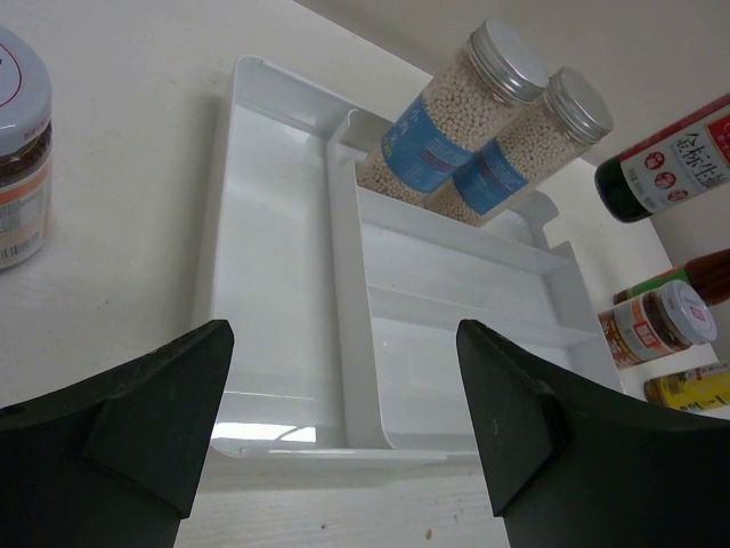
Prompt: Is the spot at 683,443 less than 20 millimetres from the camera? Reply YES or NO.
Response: NO

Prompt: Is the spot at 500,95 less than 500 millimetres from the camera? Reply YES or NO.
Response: YES

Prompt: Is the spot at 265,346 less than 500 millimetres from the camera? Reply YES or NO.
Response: YES

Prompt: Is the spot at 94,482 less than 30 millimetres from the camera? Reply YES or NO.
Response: NO

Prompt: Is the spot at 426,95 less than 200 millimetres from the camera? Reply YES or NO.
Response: NO

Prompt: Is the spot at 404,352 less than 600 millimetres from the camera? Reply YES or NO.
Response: YES

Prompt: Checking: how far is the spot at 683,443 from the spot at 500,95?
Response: 264 millimetres

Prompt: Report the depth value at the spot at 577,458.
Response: 65 millimetres

